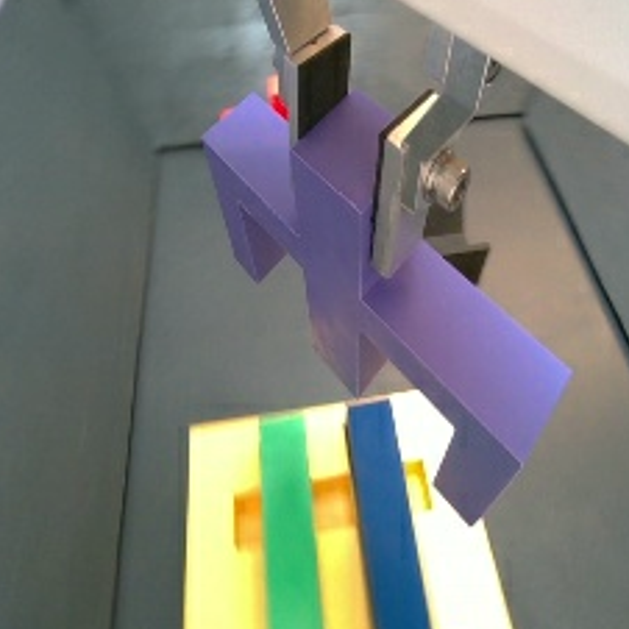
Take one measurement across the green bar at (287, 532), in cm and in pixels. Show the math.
Physical span ≈ 3.4 cm
Edge pixels: (266, 534), (313, 530)
Span in pixels = √((313 − 266)² + (534 − 530)²) = 47 px
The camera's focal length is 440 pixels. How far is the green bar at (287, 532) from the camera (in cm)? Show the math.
Distance = focal length × physical span ÷ span in pixels = 440 × 3.4 ÷ 47 = 31.8 cm
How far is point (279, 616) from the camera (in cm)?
28.6
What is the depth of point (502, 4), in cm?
6.3
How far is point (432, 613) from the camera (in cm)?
31.4
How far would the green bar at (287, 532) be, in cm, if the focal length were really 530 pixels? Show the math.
Distance = focal length × physical span ÷ span in pixels = 530 × 3.4 ÷ 47 = 38.3 cm
